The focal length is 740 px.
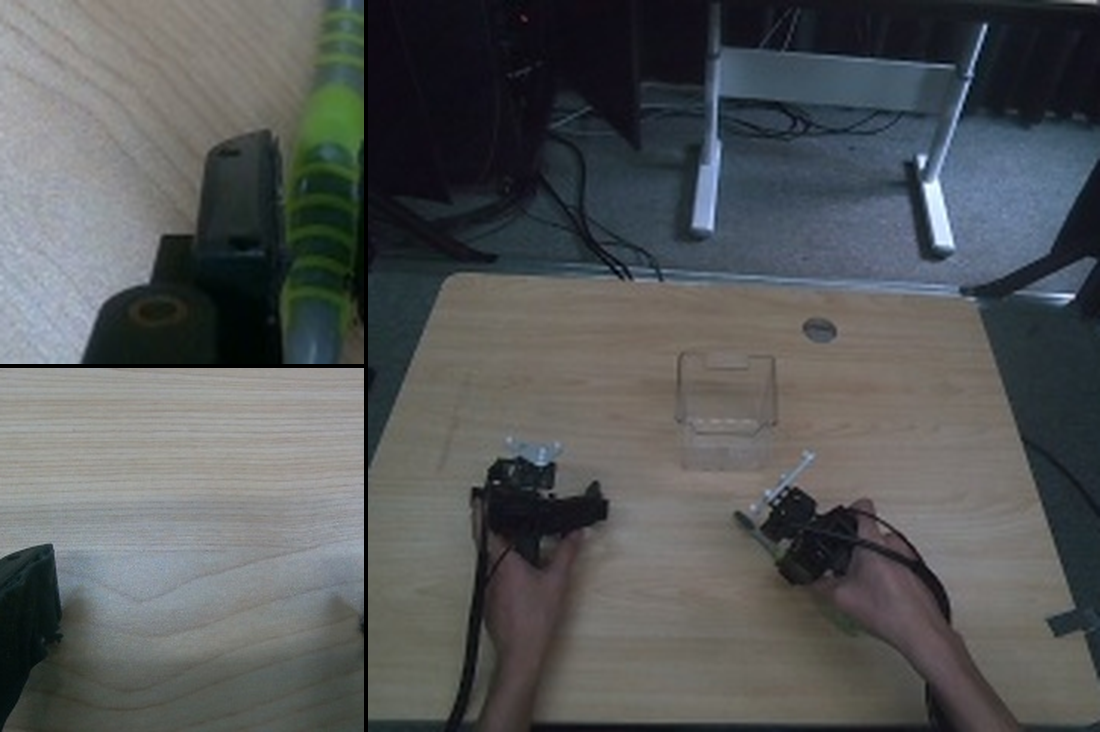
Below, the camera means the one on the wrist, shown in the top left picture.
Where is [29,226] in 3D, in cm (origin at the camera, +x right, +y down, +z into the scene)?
(-2.5, 0.7, 12.6)

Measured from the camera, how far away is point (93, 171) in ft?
0.409

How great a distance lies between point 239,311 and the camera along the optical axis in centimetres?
7.7

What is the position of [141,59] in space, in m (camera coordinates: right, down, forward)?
(-0.006, -0.020, 0.123)

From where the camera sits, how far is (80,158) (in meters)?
0.125

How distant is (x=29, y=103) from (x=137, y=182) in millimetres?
22

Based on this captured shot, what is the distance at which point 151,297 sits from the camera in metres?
0.076

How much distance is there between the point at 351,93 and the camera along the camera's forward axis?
0.313 feet

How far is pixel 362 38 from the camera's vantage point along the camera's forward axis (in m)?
0.117

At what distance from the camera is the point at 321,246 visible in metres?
0.094

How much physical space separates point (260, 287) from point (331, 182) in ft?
0.079

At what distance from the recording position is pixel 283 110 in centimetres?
12.3

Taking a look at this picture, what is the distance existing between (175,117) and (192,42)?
1.3 centimetres

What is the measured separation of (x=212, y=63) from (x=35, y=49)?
1.15 inches

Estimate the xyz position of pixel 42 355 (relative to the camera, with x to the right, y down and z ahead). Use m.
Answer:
(-0.023, 0.029, 0.127)

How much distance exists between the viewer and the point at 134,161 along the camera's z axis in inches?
4.89
